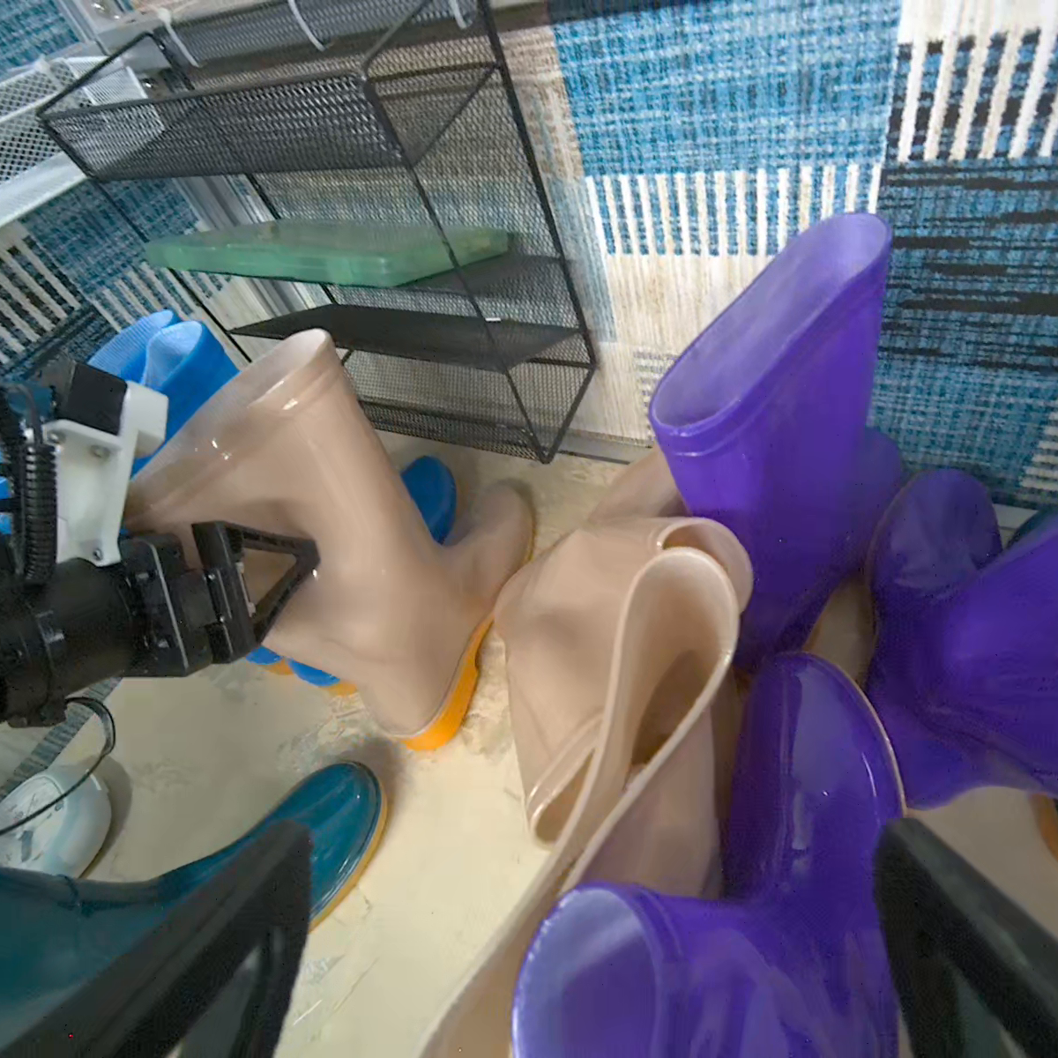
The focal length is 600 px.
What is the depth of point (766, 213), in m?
0.43
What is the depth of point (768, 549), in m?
0.32
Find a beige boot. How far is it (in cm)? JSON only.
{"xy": [278, 460], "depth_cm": 32.6}
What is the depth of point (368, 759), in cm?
49.3
